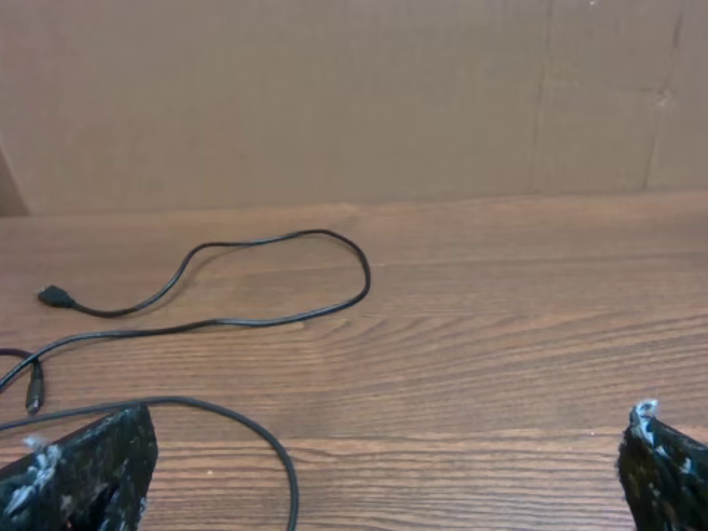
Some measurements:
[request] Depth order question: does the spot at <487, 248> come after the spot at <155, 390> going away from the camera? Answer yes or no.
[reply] yes
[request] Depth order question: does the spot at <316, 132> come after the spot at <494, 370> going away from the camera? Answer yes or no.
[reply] yes
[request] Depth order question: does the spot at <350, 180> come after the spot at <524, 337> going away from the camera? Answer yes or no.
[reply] yes
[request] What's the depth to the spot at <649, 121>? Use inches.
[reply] about 21.6 inches
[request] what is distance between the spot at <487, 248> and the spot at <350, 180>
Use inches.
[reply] about 8.3 inches
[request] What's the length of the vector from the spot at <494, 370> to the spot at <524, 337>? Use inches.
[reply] about 1.9 inches
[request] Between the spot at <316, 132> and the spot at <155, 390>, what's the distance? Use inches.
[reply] about 14.1 inches
